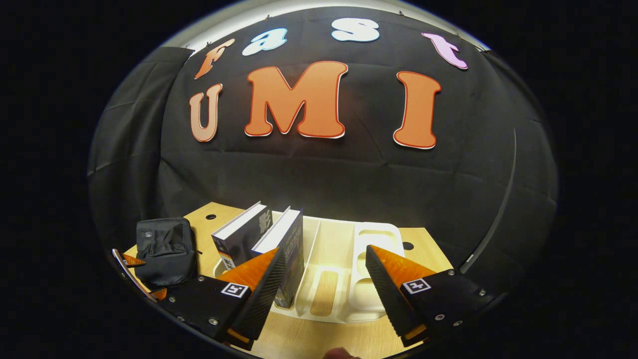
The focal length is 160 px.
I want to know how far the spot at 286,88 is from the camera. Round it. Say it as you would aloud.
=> Forty-three centimetres.
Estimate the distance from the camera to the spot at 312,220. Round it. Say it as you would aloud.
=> Thirty-seven centimetres.
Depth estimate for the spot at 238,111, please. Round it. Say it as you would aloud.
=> Fifty centimetres.
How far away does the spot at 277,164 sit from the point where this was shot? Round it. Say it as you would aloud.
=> Fifty-seven centimetres.
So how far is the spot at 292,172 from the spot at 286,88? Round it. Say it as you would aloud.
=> Thirty-four centimetres.
